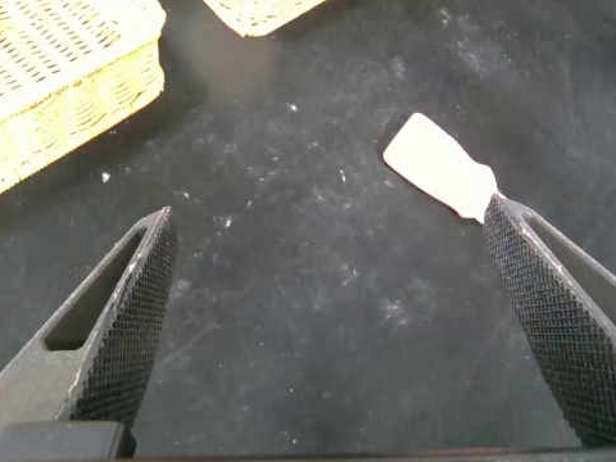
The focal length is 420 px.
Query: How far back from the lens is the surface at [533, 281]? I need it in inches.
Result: Around 3.8 inches
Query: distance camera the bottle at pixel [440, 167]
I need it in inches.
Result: Around 13.8 inches
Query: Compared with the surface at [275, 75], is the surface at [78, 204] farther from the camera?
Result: No
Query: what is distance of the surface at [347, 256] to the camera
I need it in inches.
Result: Around 12.5 inches
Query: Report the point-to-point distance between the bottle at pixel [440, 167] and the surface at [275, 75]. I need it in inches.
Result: Around 6.4 inches
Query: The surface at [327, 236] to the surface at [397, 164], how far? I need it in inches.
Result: Around 3.4 inches
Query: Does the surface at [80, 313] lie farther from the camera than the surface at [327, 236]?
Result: No
